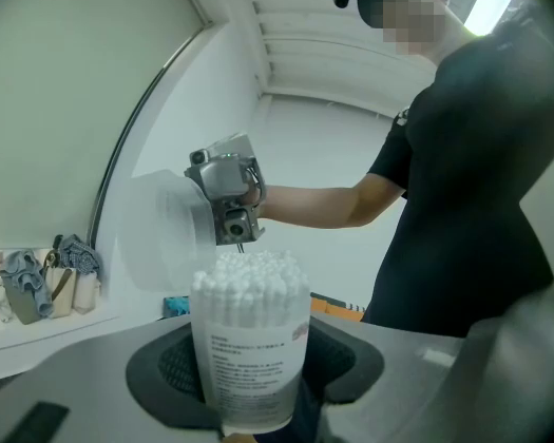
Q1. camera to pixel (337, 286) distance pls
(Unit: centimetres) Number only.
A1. 148

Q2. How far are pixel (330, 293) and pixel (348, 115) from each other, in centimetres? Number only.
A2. 203

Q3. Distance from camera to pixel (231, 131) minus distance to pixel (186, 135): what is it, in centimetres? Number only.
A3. 51

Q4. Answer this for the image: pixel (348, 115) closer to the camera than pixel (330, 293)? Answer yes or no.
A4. No.

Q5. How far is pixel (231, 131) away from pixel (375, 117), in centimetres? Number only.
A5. 171

